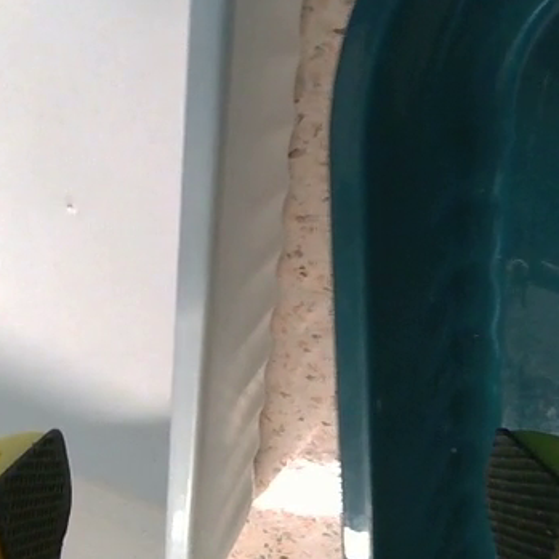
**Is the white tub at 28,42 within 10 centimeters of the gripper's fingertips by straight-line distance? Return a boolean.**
False

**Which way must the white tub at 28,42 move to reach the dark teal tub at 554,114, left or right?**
Right.

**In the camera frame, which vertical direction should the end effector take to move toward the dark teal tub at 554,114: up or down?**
Up.

